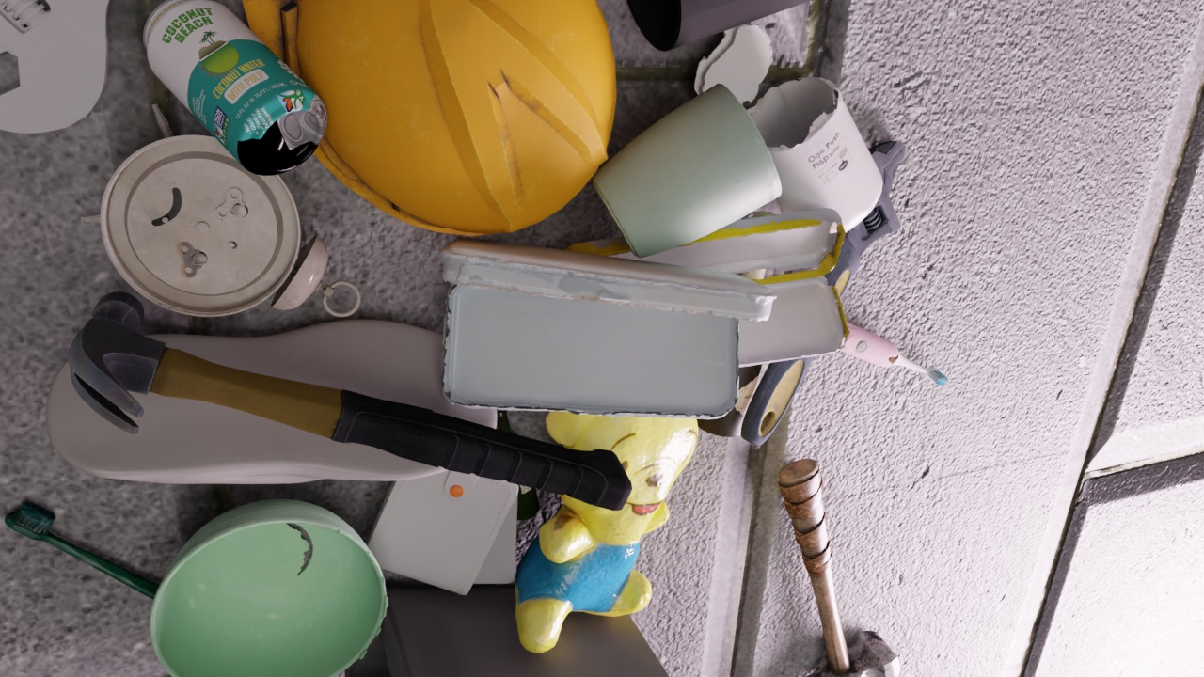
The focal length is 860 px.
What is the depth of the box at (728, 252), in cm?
63.7
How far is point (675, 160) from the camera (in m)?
0.540
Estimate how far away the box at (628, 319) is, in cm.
56.5
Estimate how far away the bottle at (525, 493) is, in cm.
67.6
